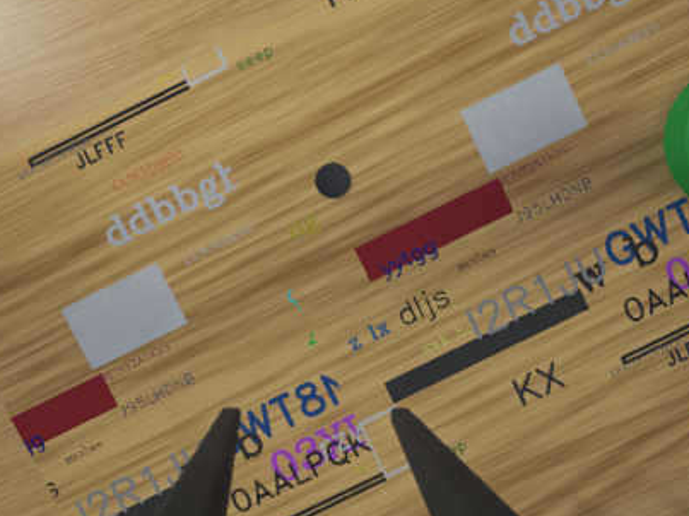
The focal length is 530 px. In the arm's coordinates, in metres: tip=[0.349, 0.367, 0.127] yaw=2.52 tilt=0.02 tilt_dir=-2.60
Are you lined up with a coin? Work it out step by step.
Coin: at (332, 180)
Going straight down, the gripper lands at: (291, 286)
Offset right in the image ≈ 0.024 m
Offset up in the image ≈ 0.064 m
Image right, in the arm's axes = (cos(yaw), sin(yaw)) = (cos(2.52), sin(2.52)) = (-0.813, 0.582)
Image up, in the arm's axes = (-sin(yaw), cos(yaw)) = (-0.582, -0.813)
Move = offset right × image right + offset up × image up = 0.024 × (-0.813, 0.582) + 0.064 × (-0.582, -0.813) = (-0.057, -0.038) m
Goal = tip + move = (0.349, 0.367) + (-0.057, -0.038) = (0.292, 0.329) m
Length of the move = √((-0.057)² + (-0.038)²) = 0.069 m
Lined up (within 0.02 m)? 0.069 ≥ 0.02, so no
